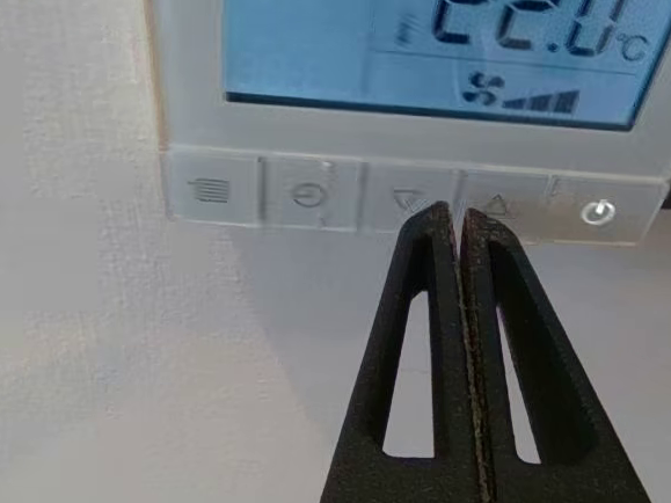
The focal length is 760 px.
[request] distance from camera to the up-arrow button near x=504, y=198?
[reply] approximately 0.124 m
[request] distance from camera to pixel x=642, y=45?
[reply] approximately 0.107 m
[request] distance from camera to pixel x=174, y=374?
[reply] approximately 0.186 m
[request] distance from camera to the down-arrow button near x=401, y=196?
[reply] approximately 0.124 m
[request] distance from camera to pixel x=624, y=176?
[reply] approximately 0.123 m
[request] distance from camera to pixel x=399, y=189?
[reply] approximately 0.124 m
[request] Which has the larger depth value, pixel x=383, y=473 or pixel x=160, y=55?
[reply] pixel x=160, y=55
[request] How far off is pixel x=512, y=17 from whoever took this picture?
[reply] approximately 0.105 m
